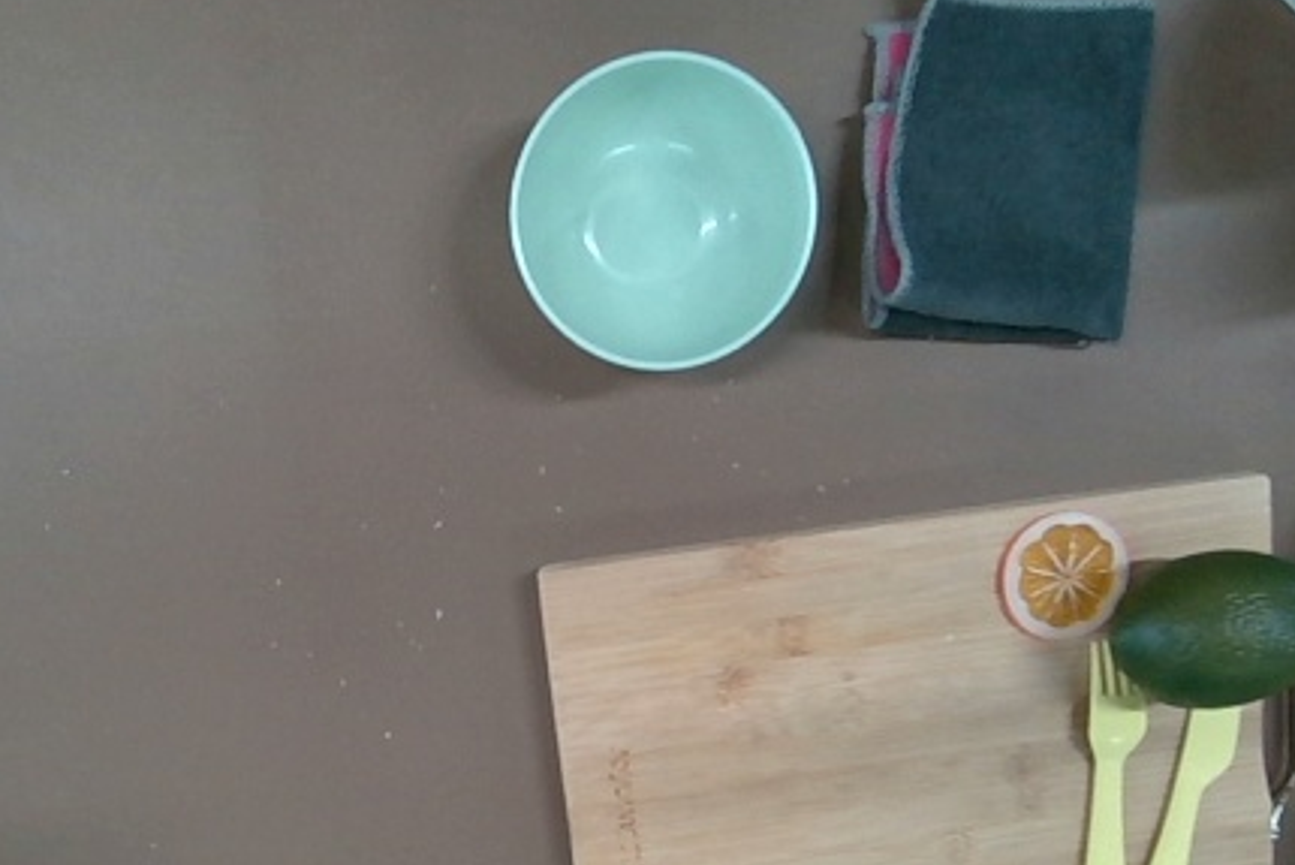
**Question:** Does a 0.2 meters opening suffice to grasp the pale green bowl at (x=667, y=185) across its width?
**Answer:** yes

